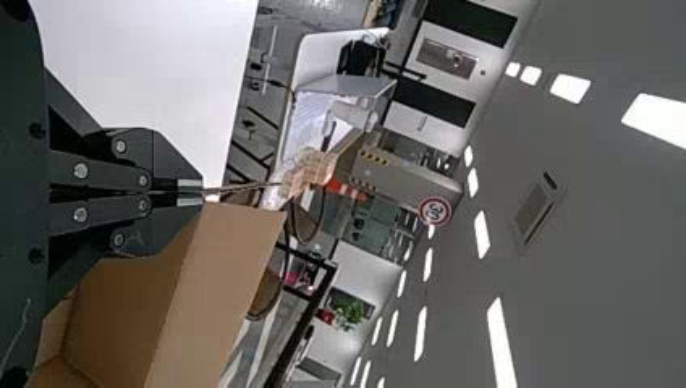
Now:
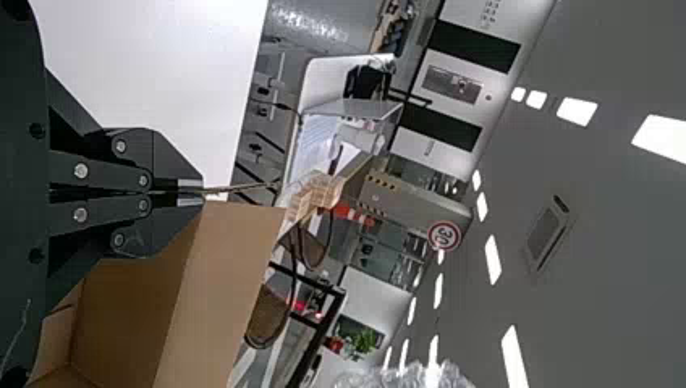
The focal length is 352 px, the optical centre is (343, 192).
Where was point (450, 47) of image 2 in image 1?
[445, 20]
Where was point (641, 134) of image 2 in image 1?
[631, 113]
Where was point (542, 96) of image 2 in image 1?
[537, 72]
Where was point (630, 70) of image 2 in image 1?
[625, 47]
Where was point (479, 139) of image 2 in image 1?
[472, 115]
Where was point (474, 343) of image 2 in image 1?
[461, 314]
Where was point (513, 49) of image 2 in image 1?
[510, 22]
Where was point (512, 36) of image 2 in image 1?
[508, 9]
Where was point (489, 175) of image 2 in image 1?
[481, 152]
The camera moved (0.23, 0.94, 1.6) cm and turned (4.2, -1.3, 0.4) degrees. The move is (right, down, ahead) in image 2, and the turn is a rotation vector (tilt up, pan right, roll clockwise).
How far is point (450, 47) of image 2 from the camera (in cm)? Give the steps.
In image 1: (445, 20)
Lens distortion: small
With the camera's turn undone = (445, 20) rotated by (-4.2, 1.3, -0.4) degrees = (449, 49)
Disparity in y = 49 - 47 = 2 px, too small to triangulate
Estimated depth ≈ 985.1 cm
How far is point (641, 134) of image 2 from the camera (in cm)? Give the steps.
In image 1: (631, 113)
Lens distortion: small
With the camera's turn undone = (631, 113) rotated by (-4.2, 1.3, -0.4) degrees = (640, 136)
Disparity in y = 136 - 134 = 2 px, too small to triangulate
Estimated depth ≈ 290.6 cm
